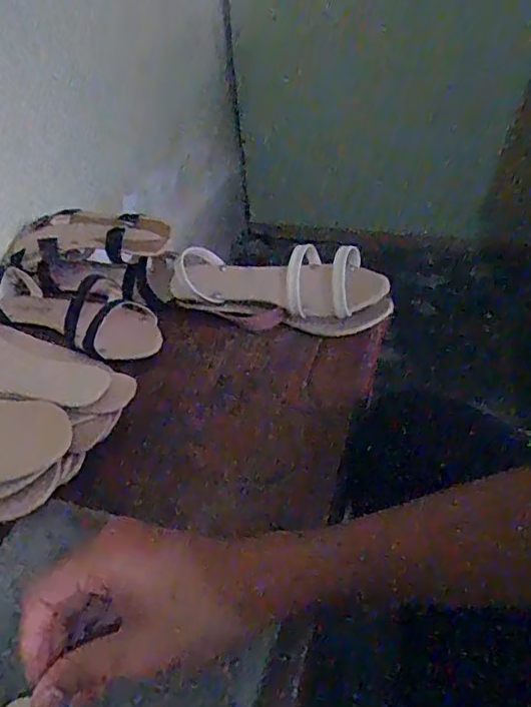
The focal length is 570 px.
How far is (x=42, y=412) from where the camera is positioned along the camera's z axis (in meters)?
0.483

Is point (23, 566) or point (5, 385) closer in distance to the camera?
point (23, 566)

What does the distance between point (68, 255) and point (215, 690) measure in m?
0.466

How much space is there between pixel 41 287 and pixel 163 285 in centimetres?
16.1

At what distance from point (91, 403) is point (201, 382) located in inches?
4.38

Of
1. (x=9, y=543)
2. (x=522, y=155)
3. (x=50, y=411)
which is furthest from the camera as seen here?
(x=50, y=411)

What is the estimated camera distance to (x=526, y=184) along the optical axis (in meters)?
0.412

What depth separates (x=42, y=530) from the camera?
16.90 inches

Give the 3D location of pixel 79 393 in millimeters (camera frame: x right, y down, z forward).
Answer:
(-164, 35, 502)

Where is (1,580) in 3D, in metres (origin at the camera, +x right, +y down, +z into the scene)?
(-0.191, 0.164, 0.411)

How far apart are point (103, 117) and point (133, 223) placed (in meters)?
0.327

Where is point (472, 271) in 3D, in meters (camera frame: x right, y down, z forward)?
(0.200, -0.079, 0.549)

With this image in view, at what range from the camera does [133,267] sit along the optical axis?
0.621m

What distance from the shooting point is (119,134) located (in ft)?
2.881

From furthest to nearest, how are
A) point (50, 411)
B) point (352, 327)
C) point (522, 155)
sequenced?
point (352, 327) > point (50, 411) > point (522, 155)

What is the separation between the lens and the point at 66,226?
658 mm

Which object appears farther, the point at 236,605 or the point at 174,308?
the point at 174,308

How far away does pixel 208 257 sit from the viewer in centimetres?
63.3

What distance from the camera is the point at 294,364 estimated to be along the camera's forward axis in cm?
57.5

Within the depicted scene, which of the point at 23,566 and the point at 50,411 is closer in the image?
the point at 23,566

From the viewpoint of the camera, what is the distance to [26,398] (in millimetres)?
503

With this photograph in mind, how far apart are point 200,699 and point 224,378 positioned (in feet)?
0.942

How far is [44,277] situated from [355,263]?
354 millimetres
